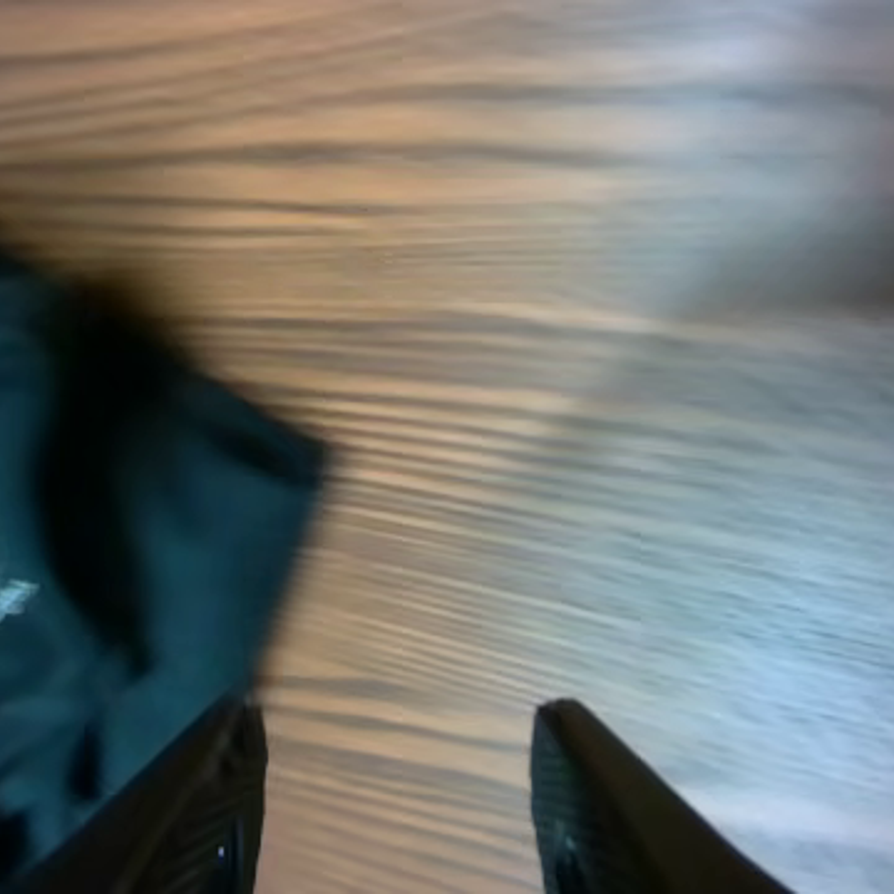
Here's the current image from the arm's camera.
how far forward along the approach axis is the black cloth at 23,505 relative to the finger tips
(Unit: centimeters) 8.8cm
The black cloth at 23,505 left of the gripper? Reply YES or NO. YES
